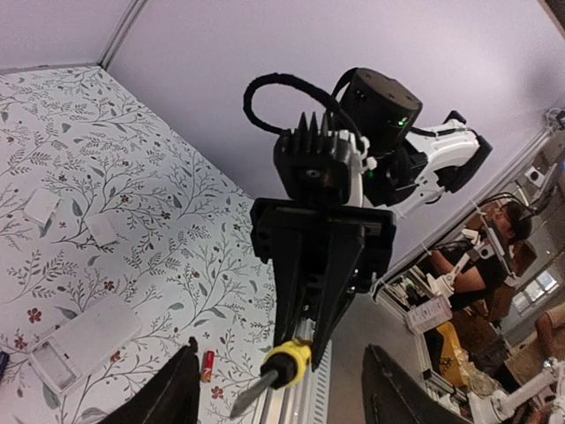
Of point (73, 220) and point (370, 37), which has the smaller depth? Answer: point (73, 220)
Estimate the distance from the camera to point (285, 265). (in centimetres) Just the number. Answer: 18.0
Does point (448, 41) sit beyond the 100 centimeters mark from the camera? Reply YES or NO. Answer: NO
What is the distance between point (77, 33) and point (81, 366), measured point to point? (in centimetres) Just the number. Answer: 70.6
Depth reading at point (81, 366)? (in centimetres) Just the number. Answer: 21.5
Q: distance between point (285, 265) and point (73, 220)? (in centimetres) Just the number. Answer: 31.8
What is the Euclidean distance between point (370, 37) and point (448, 41)? (in centimetres) Just the number. Answer: 19.5
Does point (77, 33) fall at a range of less than 30 centimeters from the camera? Reply YES or NO. Answer: NO
